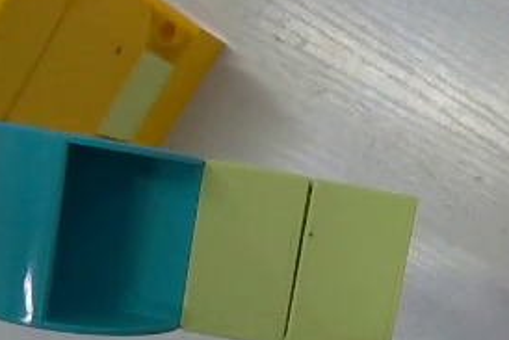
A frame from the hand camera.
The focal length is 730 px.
> Suppose the light green brick near (249,205) and the yellow lego near (10,28) swapped spots. In the image, which side of the yellow lego near (10,28) would the light green brick near (249,205) then be on: right or left? Answer in JSON.
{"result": "left"}
> Turning the picture 90 degrees anticlockwise into portrait, which half would hold the yellow lego near (10,28), the bottom or top? Answer in JSON.
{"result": "bottom"}
> If y grows downward from the top of the photo, does the light green brick near (249,205) have a bigger y than the yellow lego near (10,28)? Answer in JSON.
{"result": "yes"}
